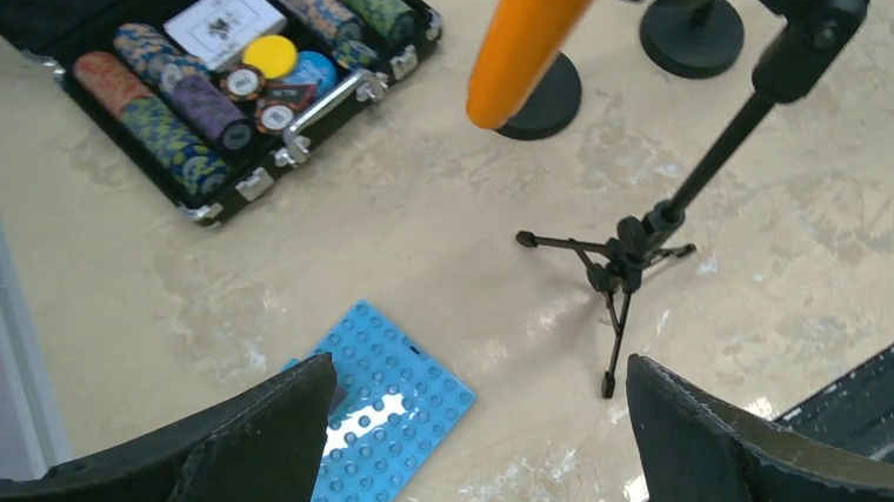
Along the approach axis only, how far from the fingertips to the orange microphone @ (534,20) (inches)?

around 5.3 inches

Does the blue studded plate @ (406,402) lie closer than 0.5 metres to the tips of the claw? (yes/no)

yes

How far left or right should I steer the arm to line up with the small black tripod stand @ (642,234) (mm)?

right 87 millimetres

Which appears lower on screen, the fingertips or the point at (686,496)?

the point at (686,496)

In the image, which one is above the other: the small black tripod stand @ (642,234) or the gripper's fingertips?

the small black tripod stand @ (642,234)

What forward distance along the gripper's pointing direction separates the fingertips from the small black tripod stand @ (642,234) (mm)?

around 135 millimetres

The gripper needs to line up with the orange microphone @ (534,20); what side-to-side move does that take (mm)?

right 20 millimetres

